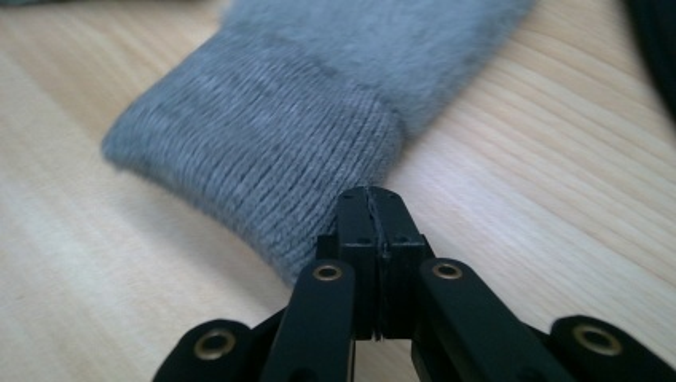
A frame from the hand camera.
measured depth of the surface at column 455, row 175 (inches) ... 5.2
camera-to-surface at column 123, row 198 distance (inches) ... 5.2
the surface at column 23, row 330 observed depth (inches) ... 4.5
3D dist the surface at column 549, row 155 to the surface at column 23, row 330 (inches) ... 7.8
the surface at column 641, row 145 vs the surface at column 224, row 115 nearer camera ... surface at column 224, row 115
viewer distance to the surface at column 538, row 258 (inches) ... 4.8
the surface at column 538, row 258 to the surface at column 224, row 115 straight line (inches) ... 4.6
